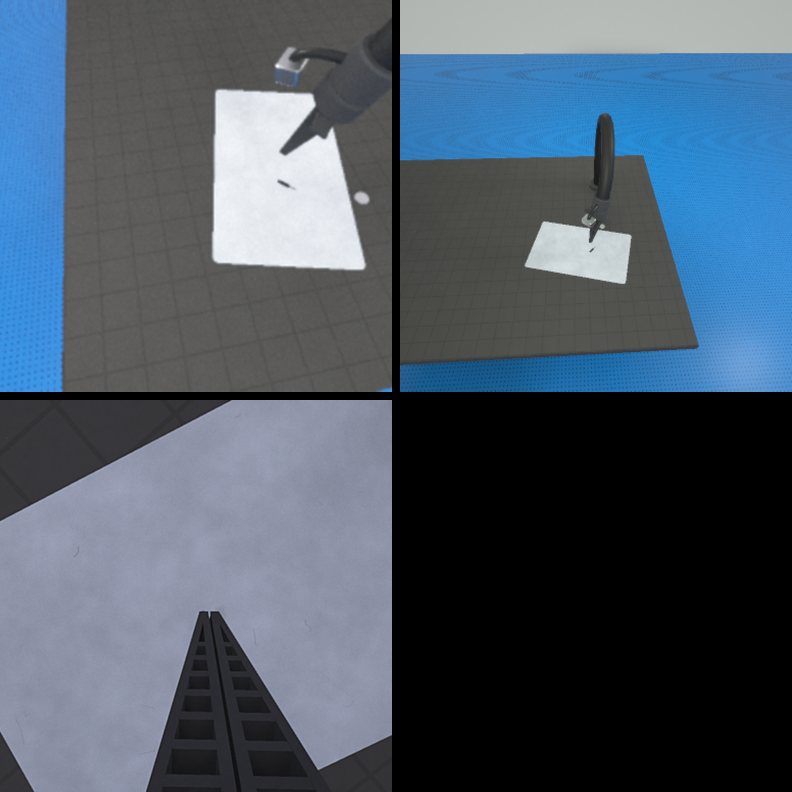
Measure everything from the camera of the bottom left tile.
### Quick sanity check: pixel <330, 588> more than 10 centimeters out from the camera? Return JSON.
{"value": true}

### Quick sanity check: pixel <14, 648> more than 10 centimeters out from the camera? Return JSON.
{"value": true}

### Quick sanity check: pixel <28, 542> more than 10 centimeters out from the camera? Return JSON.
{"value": true}

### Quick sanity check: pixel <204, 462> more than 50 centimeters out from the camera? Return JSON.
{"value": false}

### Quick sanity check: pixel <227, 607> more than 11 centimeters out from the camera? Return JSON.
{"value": true}

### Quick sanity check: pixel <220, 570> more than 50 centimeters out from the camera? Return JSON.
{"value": false}

